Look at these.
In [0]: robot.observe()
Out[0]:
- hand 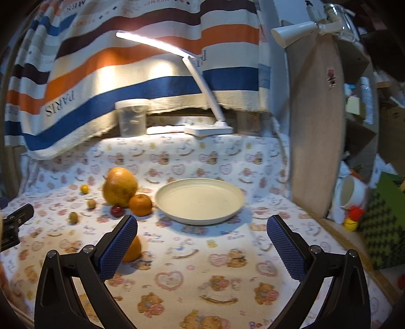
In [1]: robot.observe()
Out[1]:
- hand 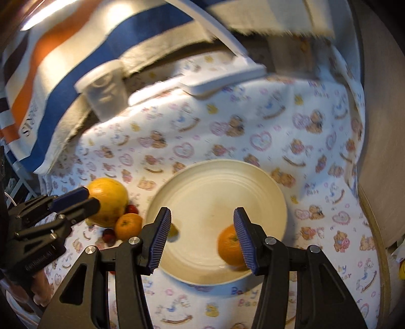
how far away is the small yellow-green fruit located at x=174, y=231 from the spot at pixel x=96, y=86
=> 28.3 centimetres
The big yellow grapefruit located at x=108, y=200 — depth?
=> 19.9 centimetres
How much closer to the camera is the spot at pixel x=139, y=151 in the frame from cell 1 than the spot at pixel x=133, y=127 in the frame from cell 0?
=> 11.6 centimetres
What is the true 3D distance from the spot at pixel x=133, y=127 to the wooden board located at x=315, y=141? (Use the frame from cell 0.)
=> 48.3 centimetres
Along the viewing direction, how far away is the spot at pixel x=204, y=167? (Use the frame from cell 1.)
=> 26.6 centimetres
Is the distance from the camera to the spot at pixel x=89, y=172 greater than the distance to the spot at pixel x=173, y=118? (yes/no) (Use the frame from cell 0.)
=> no
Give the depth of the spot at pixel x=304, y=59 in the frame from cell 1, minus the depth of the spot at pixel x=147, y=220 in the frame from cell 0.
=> -13.5 centimetres
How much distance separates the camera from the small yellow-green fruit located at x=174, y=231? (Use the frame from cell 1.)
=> 20.3 centimetres
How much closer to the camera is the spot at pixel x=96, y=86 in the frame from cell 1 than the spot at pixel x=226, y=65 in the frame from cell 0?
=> 13.0 centimetres
